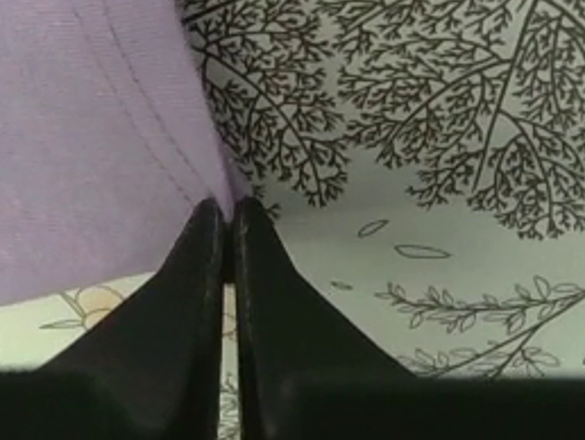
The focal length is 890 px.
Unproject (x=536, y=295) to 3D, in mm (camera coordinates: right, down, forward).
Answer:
(42, 13, 160)

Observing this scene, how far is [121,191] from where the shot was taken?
15.5 cm

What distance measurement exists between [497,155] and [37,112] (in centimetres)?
7.6

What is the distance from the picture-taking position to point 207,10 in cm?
13.3

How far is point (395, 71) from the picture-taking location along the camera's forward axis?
0.136 m

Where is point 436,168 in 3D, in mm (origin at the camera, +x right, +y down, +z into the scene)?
(23, -9, 146)

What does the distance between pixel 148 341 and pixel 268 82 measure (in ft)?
0.204

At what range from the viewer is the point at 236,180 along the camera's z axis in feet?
0.498

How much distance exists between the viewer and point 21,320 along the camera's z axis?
179 millimetres

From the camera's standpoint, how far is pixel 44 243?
0.541 ft

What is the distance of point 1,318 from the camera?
179 millimetres

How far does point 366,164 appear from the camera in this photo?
0.483 ft

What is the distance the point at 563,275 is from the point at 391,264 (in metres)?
0.029

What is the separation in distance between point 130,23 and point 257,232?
38 mm

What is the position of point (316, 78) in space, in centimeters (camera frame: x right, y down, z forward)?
(0.4, -2.2, 13.8)

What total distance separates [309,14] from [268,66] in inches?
0.44

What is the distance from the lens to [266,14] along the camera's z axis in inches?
5.22

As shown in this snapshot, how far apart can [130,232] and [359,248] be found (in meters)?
0.041
